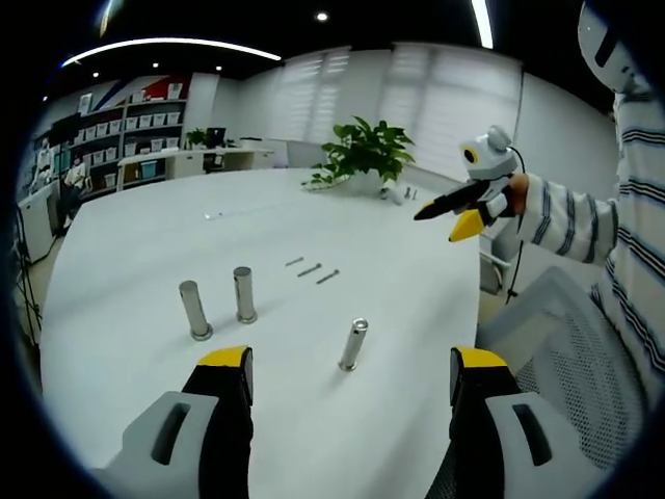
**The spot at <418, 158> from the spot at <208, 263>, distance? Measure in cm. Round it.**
Roughly 256 centimeters

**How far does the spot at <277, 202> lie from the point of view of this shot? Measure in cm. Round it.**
Roughly 65 centimeters

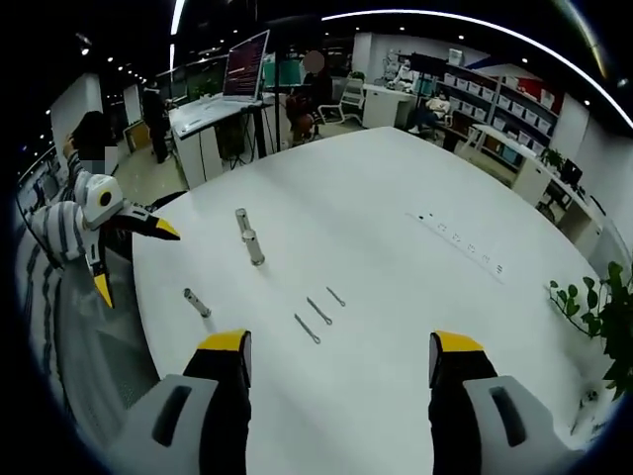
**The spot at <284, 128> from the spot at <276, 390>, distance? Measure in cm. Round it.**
Roughly 237 centimeters

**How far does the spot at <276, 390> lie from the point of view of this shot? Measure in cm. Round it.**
Roughly 21 centimeters

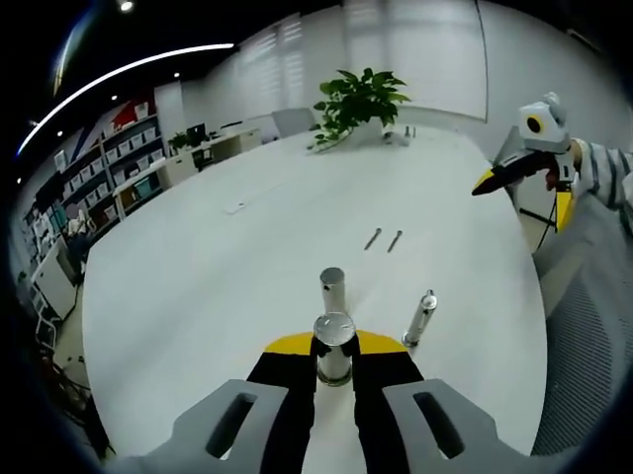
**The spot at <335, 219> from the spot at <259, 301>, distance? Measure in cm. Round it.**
Roughly 19 centimeters

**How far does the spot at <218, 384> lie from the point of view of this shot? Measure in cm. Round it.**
Roughly 14 centimeters

